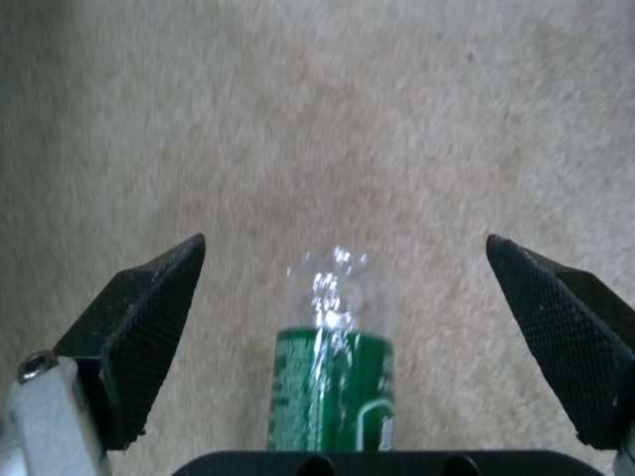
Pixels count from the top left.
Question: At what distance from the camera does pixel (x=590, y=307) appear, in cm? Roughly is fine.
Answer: Looks like 8 centimeters.

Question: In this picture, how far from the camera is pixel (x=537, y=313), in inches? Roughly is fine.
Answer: The camera is 4 inches from pixel (x=537, y=313).

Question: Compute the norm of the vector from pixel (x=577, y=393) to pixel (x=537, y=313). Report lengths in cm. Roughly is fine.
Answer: My estimate is 2 centimeters.

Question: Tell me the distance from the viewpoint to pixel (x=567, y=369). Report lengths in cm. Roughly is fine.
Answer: Its depth is about 9 centimeters.

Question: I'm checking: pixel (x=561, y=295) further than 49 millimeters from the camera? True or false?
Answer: True.

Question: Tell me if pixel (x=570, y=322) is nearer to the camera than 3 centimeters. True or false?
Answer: False.

